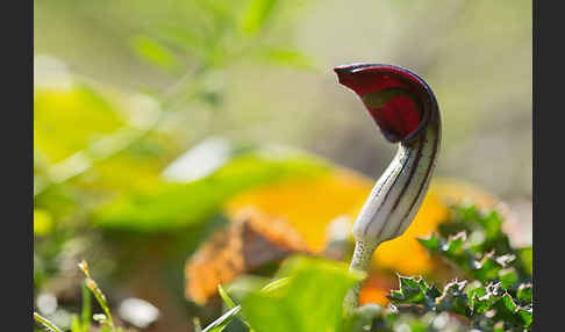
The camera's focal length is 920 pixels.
**Question:** How far apart are the surface at (407, 123) and the thin stalk near (360, 266) in real space, point to point? Round it. Reply in plain English.
**Answer:** Best guess: 0.05 m.

**Question:** Does the surface at (321, 272) appear closer to the camera than the thin stalk near (360, 266) in this picture? Reply YES or NO.
**Answer:** YES.

**Question:** What's the distance from my viewpoint to the arisarum vulgare plant? Round it. Reply in plain English.
**Answer:** Close to 0.31 m.

